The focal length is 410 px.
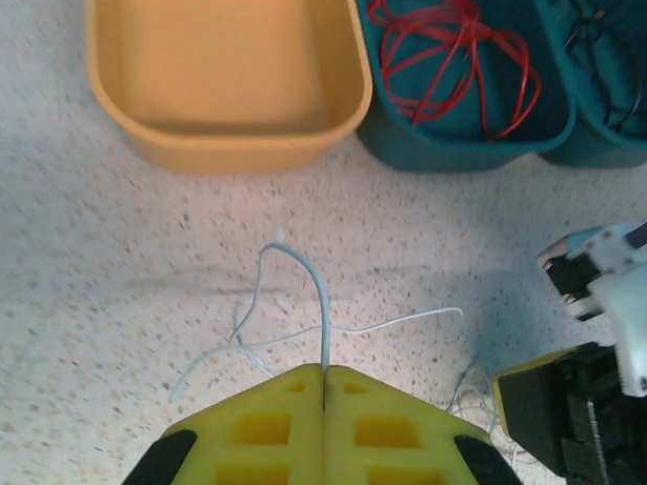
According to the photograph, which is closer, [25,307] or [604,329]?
[25,307]

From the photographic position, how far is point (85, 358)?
9.06 inches

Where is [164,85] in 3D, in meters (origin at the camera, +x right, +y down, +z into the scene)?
(-0.113, -0.111, 0.287)

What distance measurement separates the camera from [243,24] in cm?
32.0

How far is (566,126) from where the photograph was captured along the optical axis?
0.295 metres

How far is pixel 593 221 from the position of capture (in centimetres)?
36.7

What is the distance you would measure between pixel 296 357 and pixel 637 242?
19.2 cm

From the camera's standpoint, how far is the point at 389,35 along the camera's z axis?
35.2 centimetres

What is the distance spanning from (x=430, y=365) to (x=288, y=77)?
0.786 feet

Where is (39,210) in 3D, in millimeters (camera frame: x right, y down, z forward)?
(-173, -19, 245)

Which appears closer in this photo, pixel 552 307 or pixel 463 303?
pixel 463 303

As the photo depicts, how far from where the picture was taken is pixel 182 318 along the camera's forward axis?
0.821 feet

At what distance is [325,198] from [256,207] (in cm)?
5.2

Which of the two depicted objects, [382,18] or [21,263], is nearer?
[21,263]

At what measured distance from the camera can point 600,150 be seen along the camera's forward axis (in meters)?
0.327

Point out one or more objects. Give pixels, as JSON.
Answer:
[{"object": "white cable", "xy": [324, 324]}]

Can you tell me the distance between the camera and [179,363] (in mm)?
243

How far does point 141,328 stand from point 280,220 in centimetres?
11.2
